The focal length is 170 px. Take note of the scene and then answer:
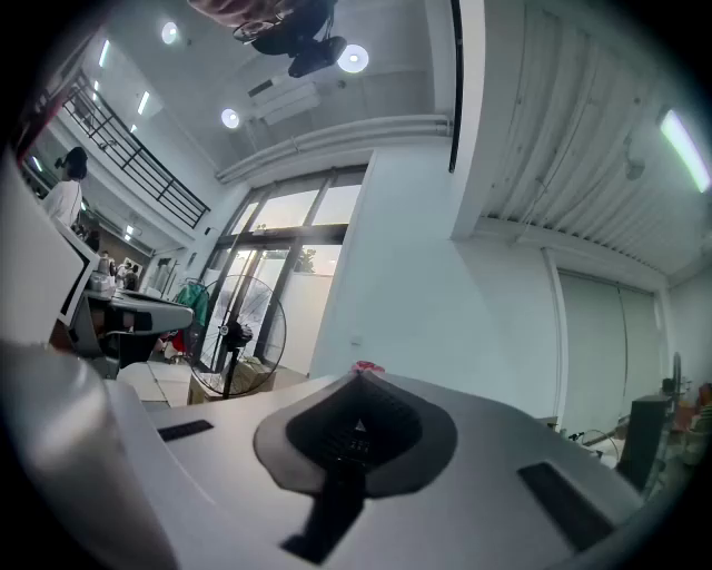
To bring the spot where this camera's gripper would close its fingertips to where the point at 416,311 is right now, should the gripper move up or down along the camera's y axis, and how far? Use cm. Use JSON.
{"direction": "down", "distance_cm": 15.5}

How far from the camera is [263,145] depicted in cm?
354.3

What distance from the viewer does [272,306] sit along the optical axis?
2259 millimetres

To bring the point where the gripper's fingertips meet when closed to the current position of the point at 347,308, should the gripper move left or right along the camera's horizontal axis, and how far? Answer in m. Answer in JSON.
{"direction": "left", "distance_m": 0.113}

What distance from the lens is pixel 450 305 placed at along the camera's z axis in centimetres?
141.5

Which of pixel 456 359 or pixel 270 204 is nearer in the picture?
pixel 456 359

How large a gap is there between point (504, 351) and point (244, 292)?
353.9cm

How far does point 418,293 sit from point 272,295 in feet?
6.579

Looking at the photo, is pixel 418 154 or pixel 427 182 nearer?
pixel 427 182

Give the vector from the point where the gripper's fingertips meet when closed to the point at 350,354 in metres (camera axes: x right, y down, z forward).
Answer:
(-0.073, 0.547, 1.344)

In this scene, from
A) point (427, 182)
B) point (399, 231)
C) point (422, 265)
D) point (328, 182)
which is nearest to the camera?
point (422, 265)

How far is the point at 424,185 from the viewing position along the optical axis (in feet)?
6.912

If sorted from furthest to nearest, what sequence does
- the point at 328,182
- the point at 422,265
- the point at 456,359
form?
the point at 328,182
the point at 422,265
the point at 456,359

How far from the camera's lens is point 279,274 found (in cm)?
244.8

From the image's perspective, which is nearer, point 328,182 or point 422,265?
point 422,265

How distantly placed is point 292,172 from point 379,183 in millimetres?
2991

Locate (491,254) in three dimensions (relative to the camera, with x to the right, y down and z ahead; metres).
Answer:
(1.405, -0.365, 1.496)

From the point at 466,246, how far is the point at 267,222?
146.79 inches

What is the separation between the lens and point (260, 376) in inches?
54.75

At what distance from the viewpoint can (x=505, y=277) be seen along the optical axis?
136.7cm

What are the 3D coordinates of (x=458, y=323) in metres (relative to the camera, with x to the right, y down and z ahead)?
(0.879, 0.310, 1.337)

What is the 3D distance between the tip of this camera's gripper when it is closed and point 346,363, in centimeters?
146.6

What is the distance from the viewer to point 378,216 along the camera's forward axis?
2.033m

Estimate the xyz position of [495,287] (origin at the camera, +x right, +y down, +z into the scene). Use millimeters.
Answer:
(1323, -7, 1362)

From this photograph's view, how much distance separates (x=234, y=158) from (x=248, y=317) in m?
5.427

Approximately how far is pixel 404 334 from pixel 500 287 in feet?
3.493

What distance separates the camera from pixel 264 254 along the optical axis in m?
2.798
